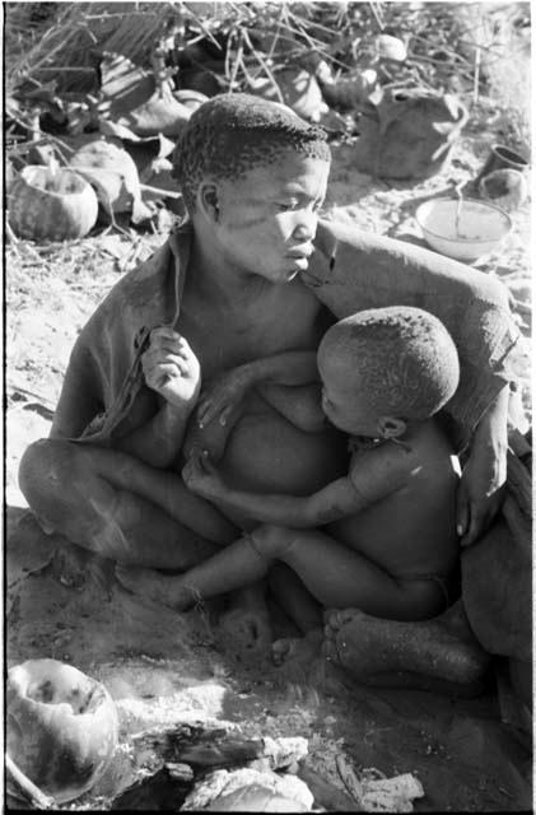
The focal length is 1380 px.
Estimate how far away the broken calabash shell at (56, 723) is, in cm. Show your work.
Edges: (57, 660), (58, 805)
True size ≈ 31.4 cm
Apparent size = sqrt((58 - 57)^2 + (805 - 660)^2) = 145 px
Distance = focal length * true size / apparent size = 1380 * 31.4 / 145 = 298.8 cm
